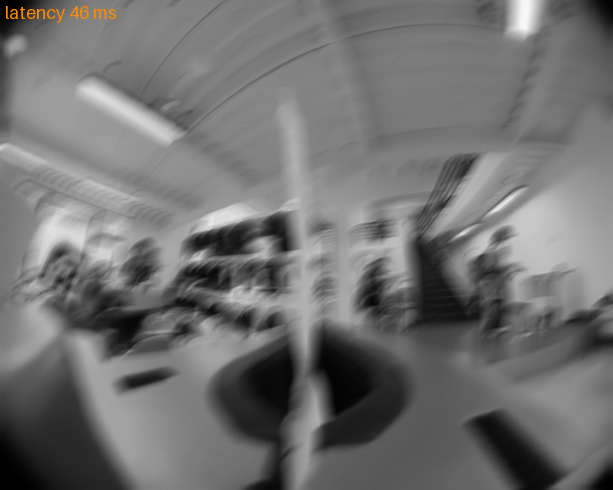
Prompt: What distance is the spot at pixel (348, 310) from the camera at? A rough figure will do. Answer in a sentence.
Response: It's 1.5 metres away.

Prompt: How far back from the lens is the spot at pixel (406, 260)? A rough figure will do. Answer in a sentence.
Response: Its depth is about 2.9 metres.

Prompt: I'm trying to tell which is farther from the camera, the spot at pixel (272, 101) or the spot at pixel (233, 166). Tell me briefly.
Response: Farther: the spot at pixel (233, 166)

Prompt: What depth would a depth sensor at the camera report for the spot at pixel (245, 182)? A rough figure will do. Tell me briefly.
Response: Around 2.4 metres.

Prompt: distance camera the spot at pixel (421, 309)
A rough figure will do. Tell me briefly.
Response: 2.6 metres.

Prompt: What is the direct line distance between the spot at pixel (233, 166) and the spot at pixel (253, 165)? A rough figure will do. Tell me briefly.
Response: About 0.3 metres, straight-line.

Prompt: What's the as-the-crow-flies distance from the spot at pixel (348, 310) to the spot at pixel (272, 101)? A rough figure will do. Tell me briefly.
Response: roughly 2.2 metres

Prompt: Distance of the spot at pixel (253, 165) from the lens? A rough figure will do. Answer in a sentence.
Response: It's 2.2 metres away.

